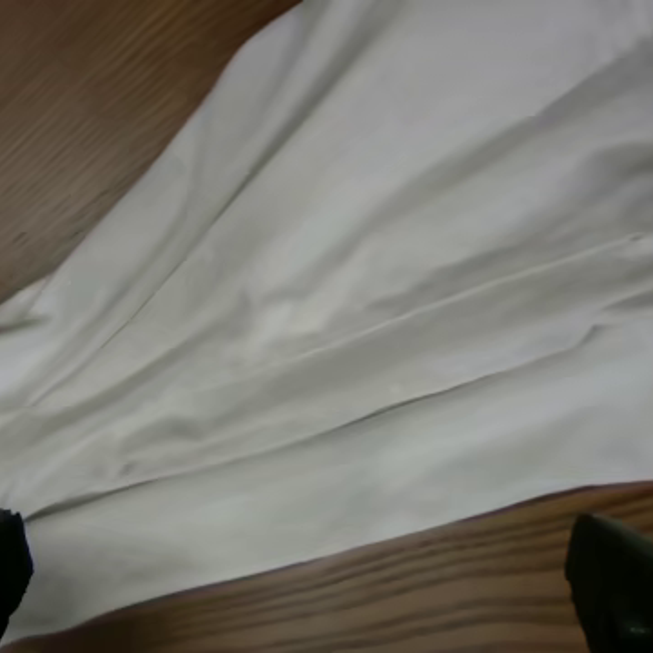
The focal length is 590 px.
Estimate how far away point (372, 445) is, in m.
0.235
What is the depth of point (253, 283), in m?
0.225
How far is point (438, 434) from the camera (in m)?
0.224
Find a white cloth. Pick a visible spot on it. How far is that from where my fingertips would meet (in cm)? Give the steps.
Where the fingertips would meet: at (295, 541), depth ≈ 9.5 cm
White cloth: at (405, 318), depth ≈ 20.6 cm
Ahead = object depth - fingertip depth = 20.6 - 9.5 = 11.1 cm
Right of the fingertips ≈ 3.8 cm
Down from the fingertips ≈ -3.7 cm
Straight-line distance = √(ahead² + right² + down²) = √(11.1² + 3.8² + (-3.7)²) = 12.3 cm
